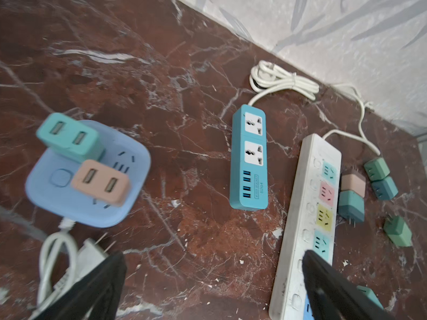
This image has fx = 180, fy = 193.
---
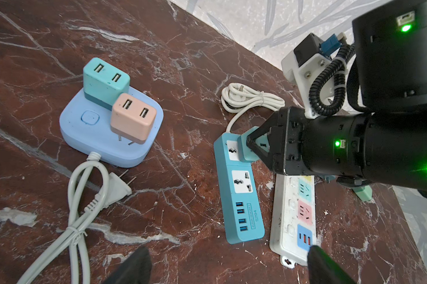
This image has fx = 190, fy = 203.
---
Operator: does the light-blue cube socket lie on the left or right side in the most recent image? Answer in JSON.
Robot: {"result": "left"}
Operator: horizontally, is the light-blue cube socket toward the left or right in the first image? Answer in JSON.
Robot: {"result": "right"}
